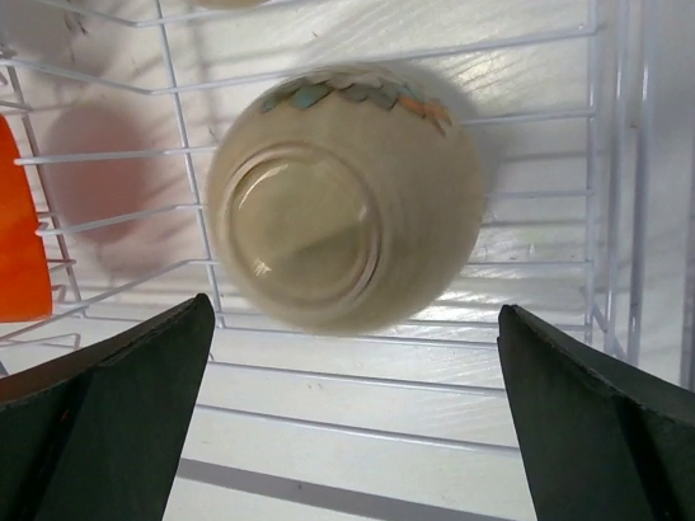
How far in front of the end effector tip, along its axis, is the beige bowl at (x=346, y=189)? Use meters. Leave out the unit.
0.03
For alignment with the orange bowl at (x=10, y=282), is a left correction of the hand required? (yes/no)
yes
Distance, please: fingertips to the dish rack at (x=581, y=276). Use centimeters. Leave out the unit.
13
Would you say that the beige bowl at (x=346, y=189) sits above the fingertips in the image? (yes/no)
yes
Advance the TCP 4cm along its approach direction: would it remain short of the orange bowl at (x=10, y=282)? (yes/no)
yes
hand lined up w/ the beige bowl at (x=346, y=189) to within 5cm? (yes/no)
yes
